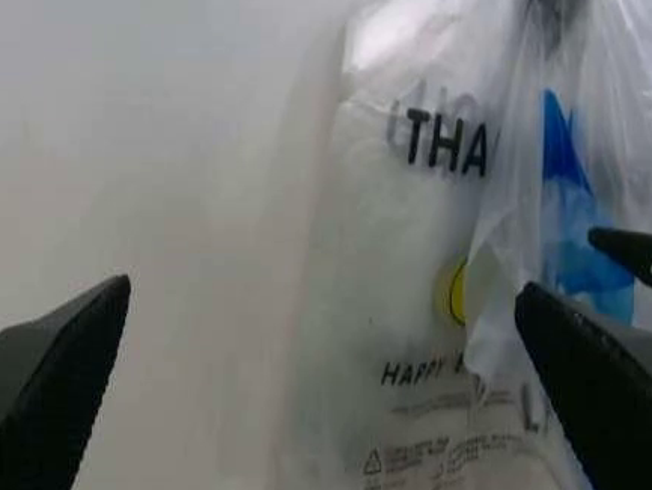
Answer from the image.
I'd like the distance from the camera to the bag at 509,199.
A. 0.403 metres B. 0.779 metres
A

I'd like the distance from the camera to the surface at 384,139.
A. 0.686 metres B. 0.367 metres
B

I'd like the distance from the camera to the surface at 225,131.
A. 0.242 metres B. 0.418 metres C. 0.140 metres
B

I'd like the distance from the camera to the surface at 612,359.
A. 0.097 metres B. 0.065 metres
A

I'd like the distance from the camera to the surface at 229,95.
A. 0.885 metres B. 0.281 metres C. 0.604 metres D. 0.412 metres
D

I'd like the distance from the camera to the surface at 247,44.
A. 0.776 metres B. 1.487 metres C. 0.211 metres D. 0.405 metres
D

